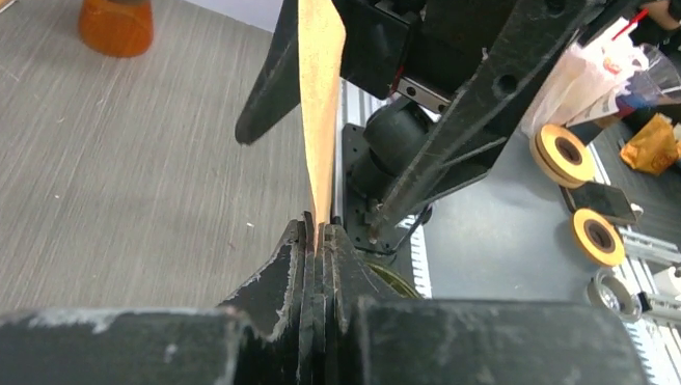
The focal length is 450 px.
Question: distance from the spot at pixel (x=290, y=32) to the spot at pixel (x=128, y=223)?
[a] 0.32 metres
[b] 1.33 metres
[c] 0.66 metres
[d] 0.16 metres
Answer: a

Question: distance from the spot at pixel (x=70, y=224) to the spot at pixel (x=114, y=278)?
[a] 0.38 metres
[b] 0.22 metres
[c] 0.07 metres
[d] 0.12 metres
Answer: c

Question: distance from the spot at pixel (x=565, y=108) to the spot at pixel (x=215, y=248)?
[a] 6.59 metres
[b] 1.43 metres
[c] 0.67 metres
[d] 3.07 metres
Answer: c

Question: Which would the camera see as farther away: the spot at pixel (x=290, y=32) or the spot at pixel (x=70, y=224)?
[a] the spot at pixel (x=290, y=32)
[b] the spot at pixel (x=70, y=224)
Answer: b

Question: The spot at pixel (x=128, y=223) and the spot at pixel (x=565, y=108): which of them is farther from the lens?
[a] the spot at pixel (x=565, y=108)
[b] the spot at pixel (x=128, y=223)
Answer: a

